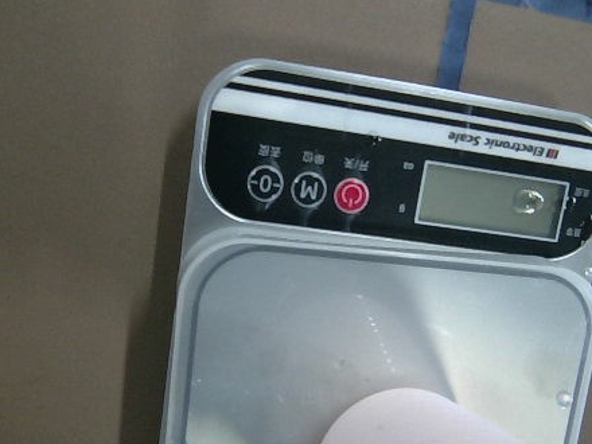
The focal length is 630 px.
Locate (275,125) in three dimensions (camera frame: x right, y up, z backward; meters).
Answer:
(-0.007, 0.031, -0.203)

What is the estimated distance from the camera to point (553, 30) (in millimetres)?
236

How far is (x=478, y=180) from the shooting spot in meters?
0.217

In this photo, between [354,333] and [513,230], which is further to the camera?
[513,230]

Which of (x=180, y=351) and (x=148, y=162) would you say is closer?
(x=180, y=351)

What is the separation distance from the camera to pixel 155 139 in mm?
216

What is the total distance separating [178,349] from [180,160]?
6.6cm

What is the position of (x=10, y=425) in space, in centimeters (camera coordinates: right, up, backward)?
(-10.2, -7.3, -21.9)

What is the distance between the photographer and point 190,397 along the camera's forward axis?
0.639 ft

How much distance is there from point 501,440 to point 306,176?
99mm

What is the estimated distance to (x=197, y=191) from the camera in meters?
0.201

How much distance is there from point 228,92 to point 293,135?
2.5 cm

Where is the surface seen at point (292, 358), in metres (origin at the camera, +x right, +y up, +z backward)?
(-0.001, -0.044, -0.198)

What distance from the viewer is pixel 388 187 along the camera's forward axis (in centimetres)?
21.1

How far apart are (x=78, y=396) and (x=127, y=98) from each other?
10.6cm

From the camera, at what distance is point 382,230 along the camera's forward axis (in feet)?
0.699

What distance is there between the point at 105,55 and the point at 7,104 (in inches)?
1.40

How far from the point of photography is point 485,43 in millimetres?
232

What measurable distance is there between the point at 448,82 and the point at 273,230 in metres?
0.087

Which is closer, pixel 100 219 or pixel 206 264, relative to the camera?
pixel 206 264

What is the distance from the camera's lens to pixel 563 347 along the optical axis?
21.4 cm
